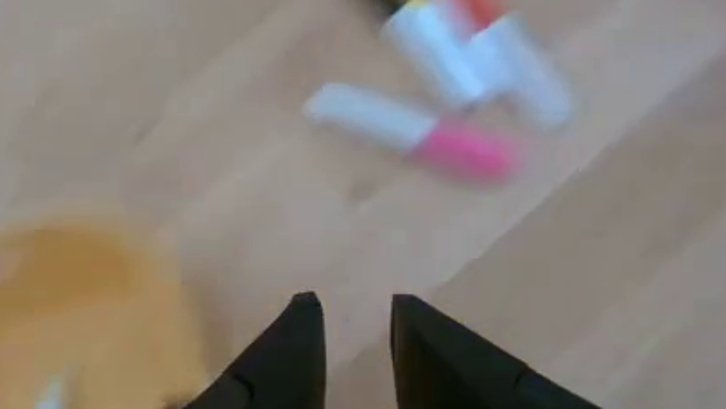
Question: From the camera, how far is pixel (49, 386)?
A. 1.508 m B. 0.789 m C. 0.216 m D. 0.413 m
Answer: C

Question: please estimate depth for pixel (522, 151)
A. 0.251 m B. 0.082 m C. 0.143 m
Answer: A

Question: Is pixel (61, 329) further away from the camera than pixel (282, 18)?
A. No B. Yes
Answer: A

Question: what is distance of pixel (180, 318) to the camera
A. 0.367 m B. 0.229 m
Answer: B

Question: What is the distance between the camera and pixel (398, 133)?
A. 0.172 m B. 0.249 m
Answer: B

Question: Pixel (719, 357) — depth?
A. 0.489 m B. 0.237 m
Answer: B

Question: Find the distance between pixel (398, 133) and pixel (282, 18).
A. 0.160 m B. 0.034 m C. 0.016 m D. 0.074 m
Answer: D

